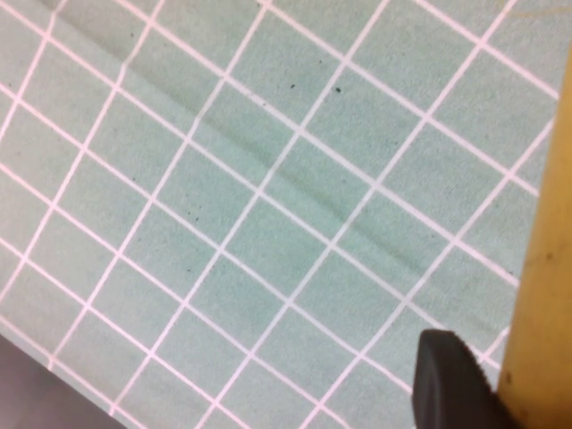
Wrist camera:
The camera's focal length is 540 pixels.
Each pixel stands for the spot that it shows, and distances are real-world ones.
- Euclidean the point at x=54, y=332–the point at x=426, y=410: 302 millimeters
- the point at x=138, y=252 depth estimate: 319 millimeters
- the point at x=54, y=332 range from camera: 348 millimeters
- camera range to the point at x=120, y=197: 312 millimeters
